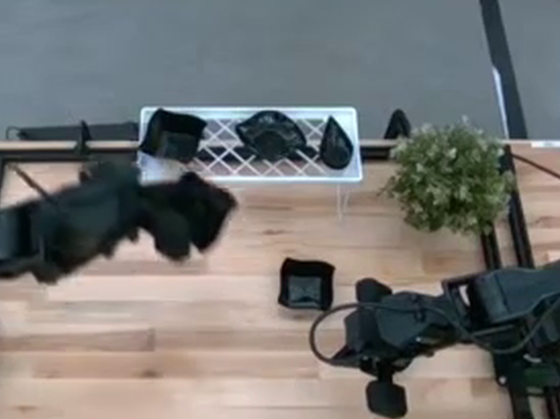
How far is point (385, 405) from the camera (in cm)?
81.3
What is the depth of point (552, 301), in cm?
73.4
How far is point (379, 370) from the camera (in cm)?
84.8
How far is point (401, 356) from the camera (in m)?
0.838
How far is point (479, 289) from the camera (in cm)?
76.3
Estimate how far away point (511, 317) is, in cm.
73.7
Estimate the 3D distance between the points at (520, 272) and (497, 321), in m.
0.063
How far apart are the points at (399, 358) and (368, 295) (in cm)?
9.6
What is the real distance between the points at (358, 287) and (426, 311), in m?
0.180
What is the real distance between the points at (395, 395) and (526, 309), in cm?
19.6
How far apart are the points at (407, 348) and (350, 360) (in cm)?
9.9
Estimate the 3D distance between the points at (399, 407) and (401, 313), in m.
0.148
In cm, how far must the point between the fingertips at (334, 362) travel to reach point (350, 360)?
4.2
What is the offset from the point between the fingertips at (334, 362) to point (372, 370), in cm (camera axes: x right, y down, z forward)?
4.0, -0.2, -7.2
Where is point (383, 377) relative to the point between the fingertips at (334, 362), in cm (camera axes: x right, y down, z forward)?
5.1, 0.4, -8.3
